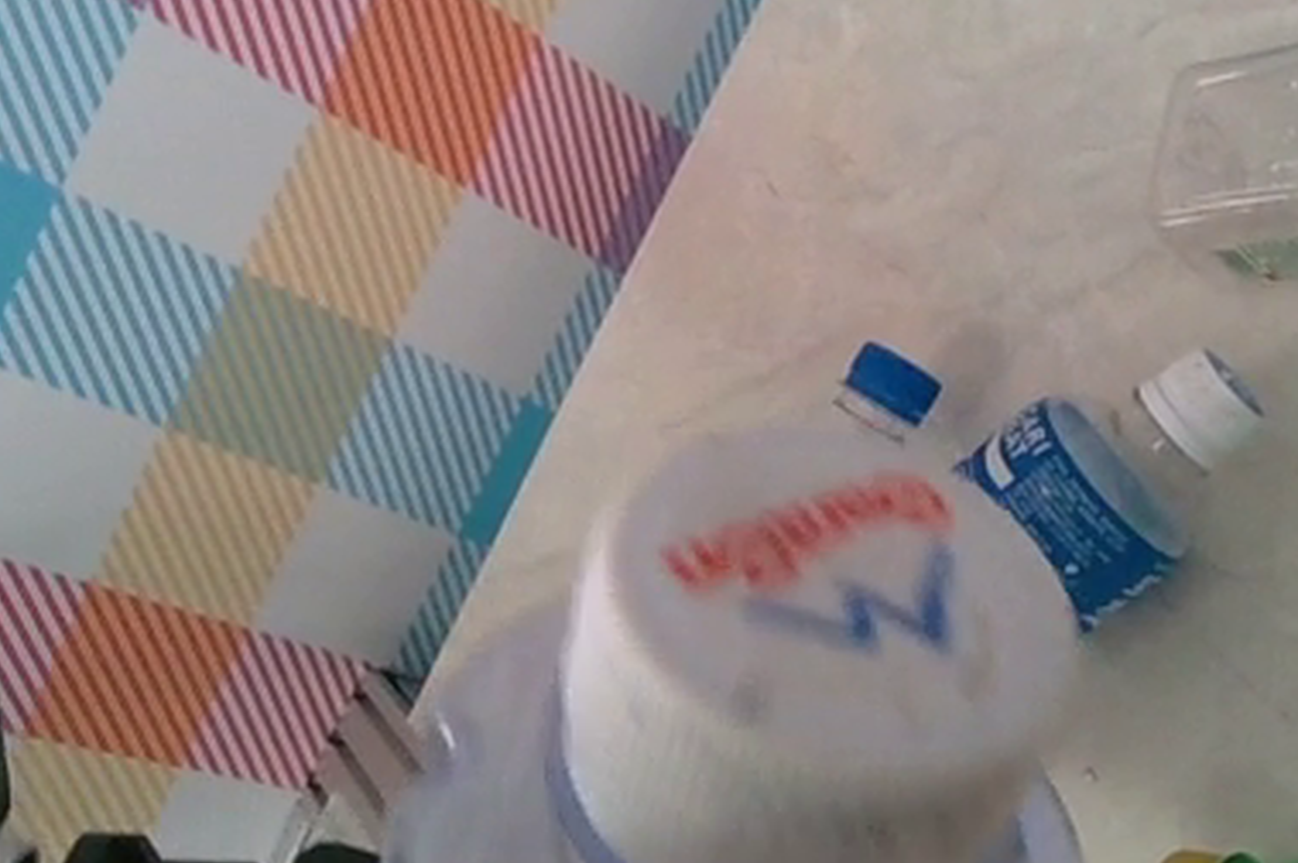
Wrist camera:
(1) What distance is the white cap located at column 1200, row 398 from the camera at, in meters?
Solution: 0.368 m.
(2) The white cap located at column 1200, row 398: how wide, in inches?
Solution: 0.9 in.
